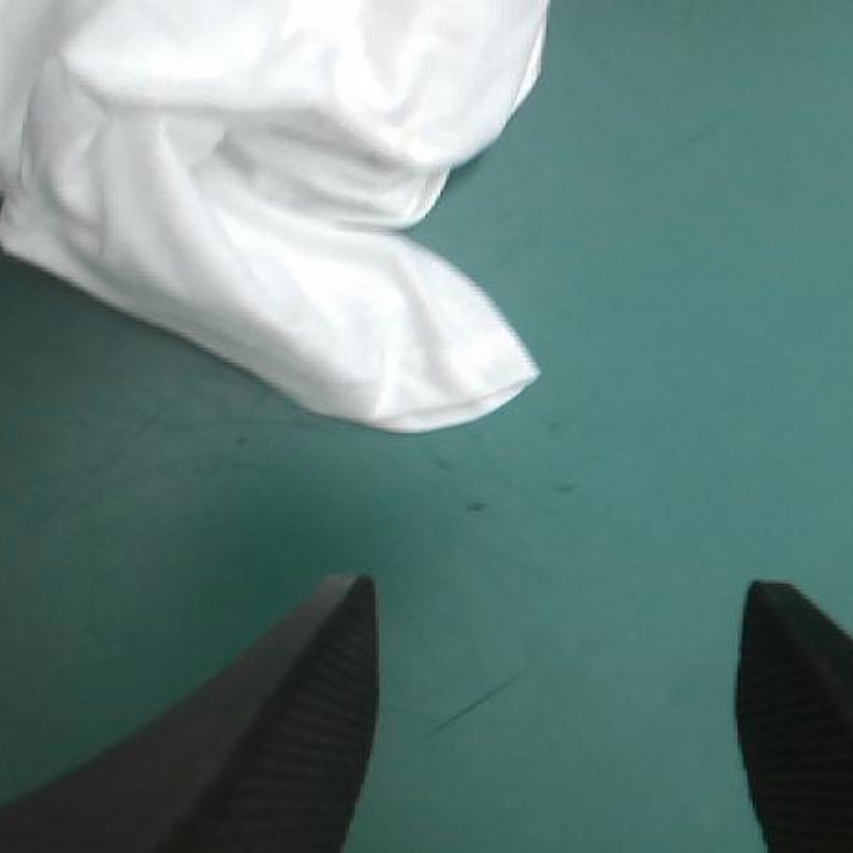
Q: Operator check: the T-shirt at (x=387, y=335) left or right of TCP?
A: left
Q: Please tell me the depth of the T-shirt at (x=387, y=335) as seen from the camera.
A: 12.2 inches
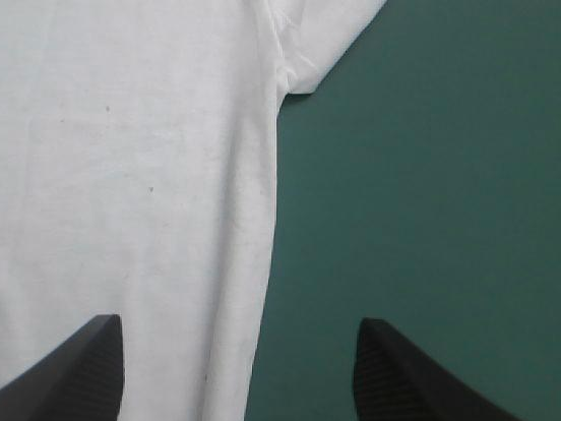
Q: Operator check: the T-shirt at (x=83, y=153) left or right of TCP?
A: left
Q: Please tell me the depth of the T-shirt at (x=83, y=153) as seen from the camera.
A: 11.1 inches
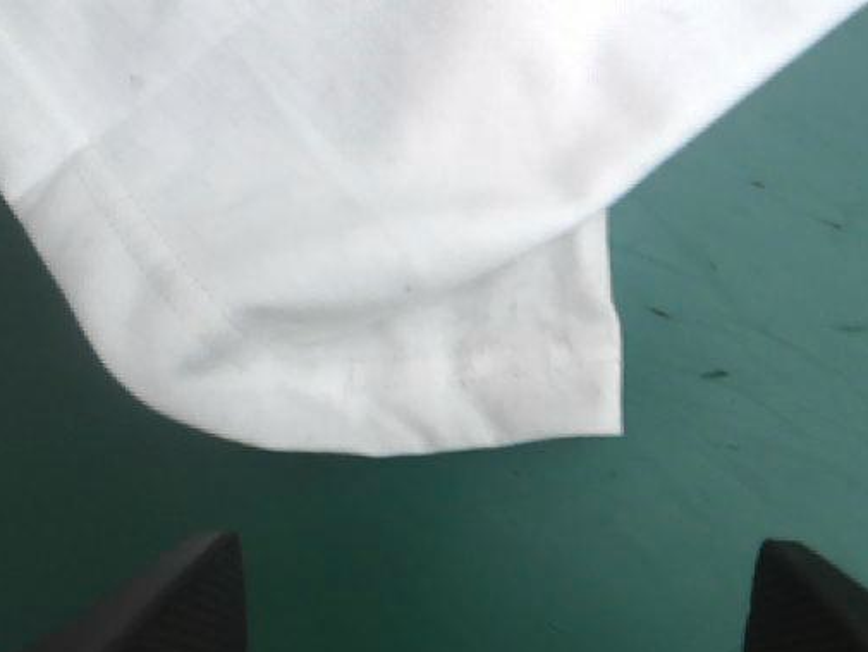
Q: Operator check: the T-shirt at (x=336, y=209) left or right of TCP?
A: left
Q: Please tell me the depth of the T-shirt at (x=336, y=209) as seen from the camera.
A: 6.7 inches
